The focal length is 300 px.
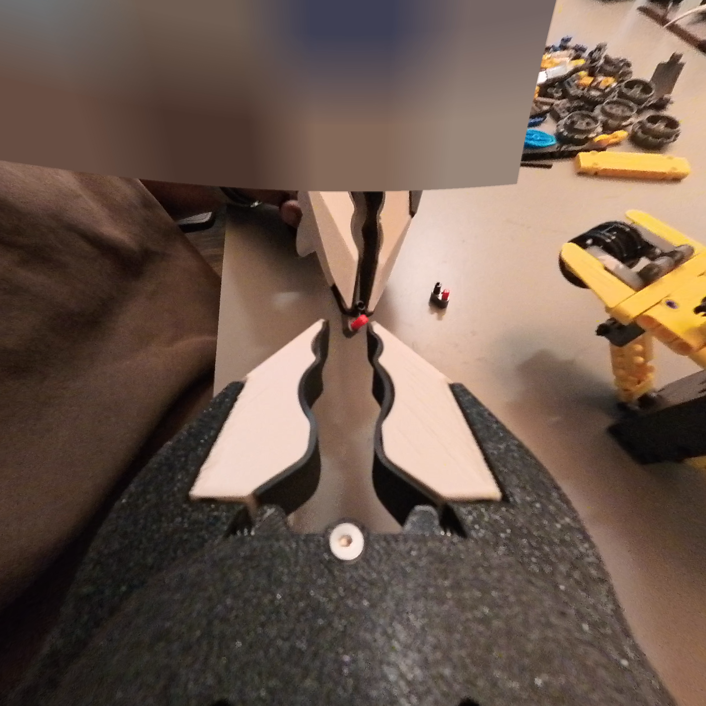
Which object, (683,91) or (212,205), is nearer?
(212,205)

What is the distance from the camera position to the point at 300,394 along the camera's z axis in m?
0.09

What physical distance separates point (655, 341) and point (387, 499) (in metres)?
0.24

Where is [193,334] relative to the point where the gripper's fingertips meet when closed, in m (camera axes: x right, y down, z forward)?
(-0.125, 0.000, 0.080)

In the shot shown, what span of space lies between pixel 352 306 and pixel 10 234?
0.17 meters

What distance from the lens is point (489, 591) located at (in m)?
0.05

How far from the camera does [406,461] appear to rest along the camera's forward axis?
70 millimetres

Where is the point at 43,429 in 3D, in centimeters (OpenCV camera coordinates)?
(-14.8, 3.7, 14.1)

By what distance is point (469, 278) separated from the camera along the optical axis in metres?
0.24

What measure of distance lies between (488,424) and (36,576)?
7.84 inches

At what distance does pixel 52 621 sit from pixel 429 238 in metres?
0.33

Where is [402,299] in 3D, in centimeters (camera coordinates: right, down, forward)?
(3.8, -4.1, 23.1)

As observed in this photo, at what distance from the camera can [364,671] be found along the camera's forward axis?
0.127 feet

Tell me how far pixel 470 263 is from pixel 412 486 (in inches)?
8.66

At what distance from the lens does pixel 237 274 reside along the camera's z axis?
0.25m

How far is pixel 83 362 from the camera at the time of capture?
0.17m

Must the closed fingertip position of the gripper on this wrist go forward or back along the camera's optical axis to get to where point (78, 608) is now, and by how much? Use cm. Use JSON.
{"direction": "back", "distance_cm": 10.5}

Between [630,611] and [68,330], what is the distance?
0.32 m

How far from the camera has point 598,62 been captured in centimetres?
33.6

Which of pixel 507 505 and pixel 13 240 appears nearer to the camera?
pixel 507 505

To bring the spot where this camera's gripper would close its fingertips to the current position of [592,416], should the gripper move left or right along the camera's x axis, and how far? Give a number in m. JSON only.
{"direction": "right", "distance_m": 0.148}

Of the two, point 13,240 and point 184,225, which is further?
point 184,225

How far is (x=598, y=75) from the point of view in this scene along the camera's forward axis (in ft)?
1.12

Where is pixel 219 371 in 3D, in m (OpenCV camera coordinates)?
(-0.095, 0.013, 0.212)

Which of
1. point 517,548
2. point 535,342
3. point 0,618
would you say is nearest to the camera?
point 517,548

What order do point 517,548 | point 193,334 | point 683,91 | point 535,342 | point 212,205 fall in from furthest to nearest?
point 683,91 > point 212,205 > point 193,334 > point 535,342 > point 517,548

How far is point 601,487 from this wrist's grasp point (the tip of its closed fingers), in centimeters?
16.6
